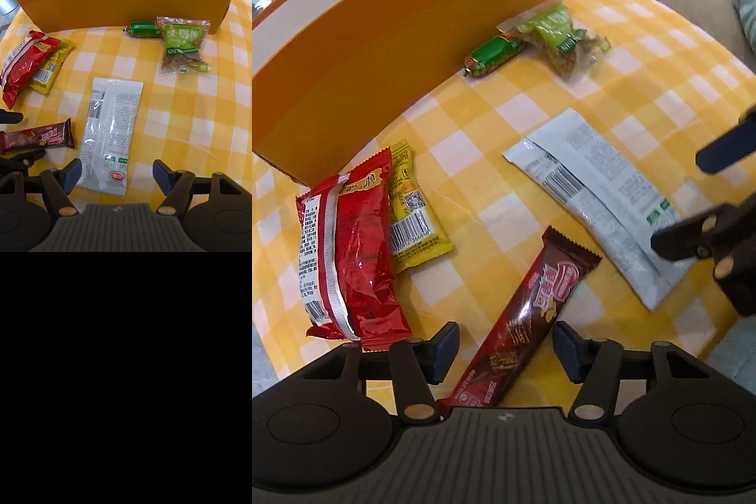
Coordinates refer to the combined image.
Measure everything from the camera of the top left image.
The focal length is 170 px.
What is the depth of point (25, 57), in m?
0.204
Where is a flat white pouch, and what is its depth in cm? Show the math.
Position in the image: (109, 132)
Opposite edges: (99, 192), (118, 79)
Span in pixels = √((118 − 99)² + (192 − 79)²) = 115 px
Physical span ≈ 13.6 cm
Distance = focal length × physical span ÷ span in pixels = 170 × 13.6 ÷ 115 = 20.1 cm
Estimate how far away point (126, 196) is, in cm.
17.9
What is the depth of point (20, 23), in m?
0.266
